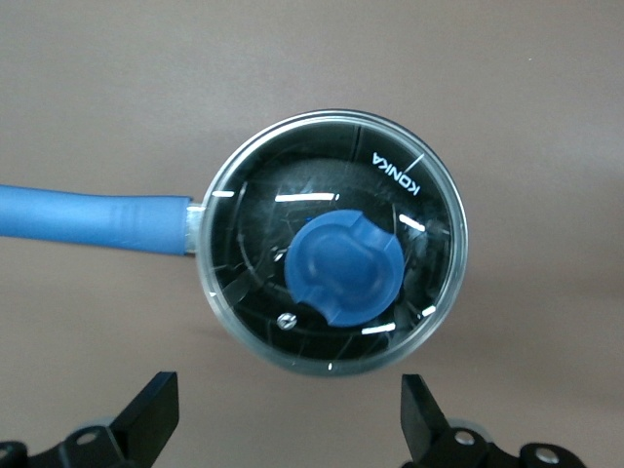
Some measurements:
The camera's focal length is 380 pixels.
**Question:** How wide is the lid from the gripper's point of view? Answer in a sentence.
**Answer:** I'd say 16.8 centimeters.

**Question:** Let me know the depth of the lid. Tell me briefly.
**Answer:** Estimated at 19.1 centimeters.

